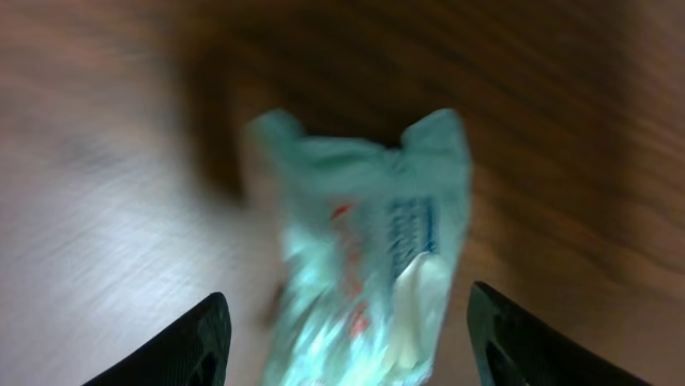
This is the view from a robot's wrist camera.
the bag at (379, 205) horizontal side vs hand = right
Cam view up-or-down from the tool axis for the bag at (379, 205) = up
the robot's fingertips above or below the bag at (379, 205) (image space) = below
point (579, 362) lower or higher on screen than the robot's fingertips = lower
